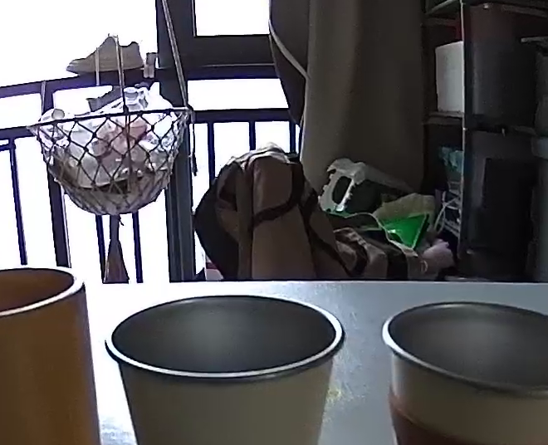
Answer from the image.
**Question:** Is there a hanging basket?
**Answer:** Yes, a basket hangs on the left near the railing.

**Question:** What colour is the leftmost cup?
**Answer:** Orange-brown

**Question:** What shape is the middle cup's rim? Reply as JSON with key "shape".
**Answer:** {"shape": "round"}

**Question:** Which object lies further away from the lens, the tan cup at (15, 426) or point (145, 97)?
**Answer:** point (145, 97)

